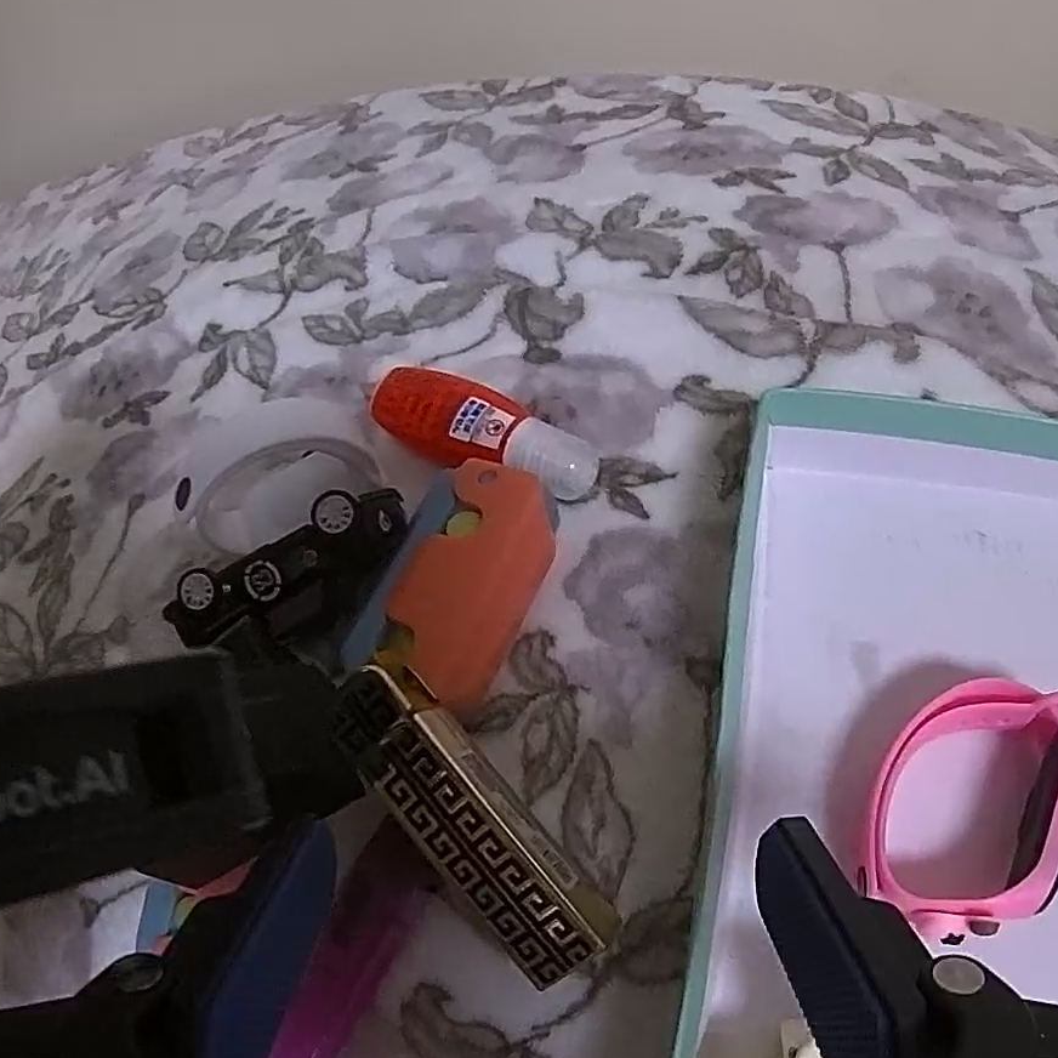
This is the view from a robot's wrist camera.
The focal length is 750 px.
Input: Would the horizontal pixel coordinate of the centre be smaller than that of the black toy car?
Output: no
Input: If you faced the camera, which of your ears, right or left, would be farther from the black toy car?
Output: left
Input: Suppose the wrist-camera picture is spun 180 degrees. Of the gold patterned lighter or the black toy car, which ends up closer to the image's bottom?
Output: the black toy car
